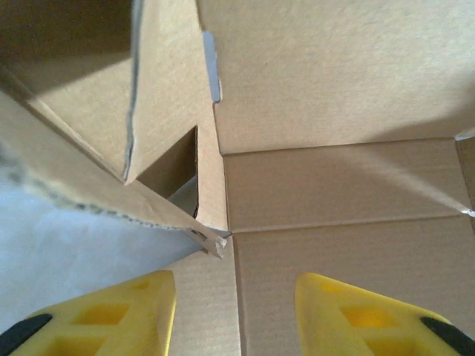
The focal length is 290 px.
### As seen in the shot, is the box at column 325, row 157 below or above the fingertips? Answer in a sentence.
In the shot, the box at column 325, row 157 is above the fingertips.

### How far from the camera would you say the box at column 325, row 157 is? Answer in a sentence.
The camera is separated from the box by 18.8 cm.

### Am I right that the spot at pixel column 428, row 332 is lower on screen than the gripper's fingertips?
Yes.

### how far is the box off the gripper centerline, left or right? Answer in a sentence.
The left/right displacement of the box relative to the tool tip is 5.8 cm to the right.

